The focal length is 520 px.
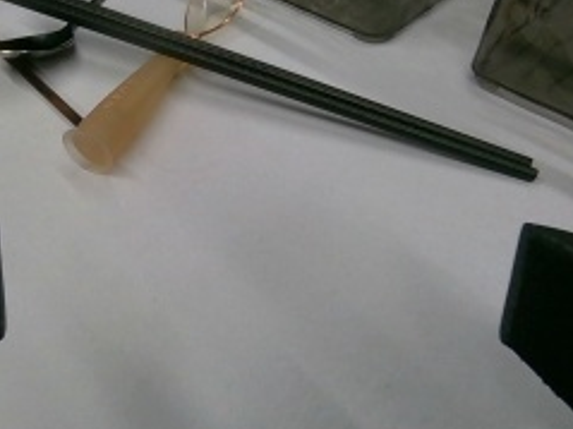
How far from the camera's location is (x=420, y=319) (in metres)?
0.154

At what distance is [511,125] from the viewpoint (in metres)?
0.204

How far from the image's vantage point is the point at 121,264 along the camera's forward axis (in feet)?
0.528

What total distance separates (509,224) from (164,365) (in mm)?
114

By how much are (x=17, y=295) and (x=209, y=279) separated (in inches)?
2.39

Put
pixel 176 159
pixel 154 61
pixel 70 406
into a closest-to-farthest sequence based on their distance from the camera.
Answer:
1. pixel 70 406
2. pixel 176 159
3. pixel 154 61

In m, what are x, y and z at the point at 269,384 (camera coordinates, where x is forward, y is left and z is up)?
(0.140, 0.005, -0.045)

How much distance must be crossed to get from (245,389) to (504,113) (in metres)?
0.142

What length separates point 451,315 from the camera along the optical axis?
0.155 meters

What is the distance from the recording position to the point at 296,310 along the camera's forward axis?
15.4 cm

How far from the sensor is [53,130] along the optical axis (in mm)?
200

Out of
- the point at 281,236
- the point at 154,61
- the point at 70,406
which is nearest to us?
the point at 70,406

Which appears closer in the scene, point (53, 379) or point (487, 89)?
point (53, 379)

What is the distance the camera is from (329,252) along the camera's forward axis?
0.167 meters

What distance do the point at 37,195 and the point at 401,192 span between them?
12.8cm

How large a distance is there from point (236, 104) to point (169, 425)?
0.416ft

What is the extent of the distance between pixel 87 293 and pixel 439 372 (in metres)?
0.102

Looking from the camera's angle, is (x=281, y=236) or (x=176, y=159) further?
(x=176, y=159)

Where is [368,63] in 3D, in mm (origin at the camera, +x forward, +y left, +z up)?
(227, -33, 64)

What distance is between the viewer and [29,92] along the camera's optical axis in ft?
0.706

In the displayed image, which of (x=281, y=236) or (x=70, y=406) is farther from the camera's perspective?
(x=281, y=236)

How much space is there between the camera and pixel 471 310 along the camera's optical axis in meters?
0.156

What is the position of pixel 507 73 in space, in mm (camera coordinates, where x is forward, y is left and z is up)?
(208, -81, 53)
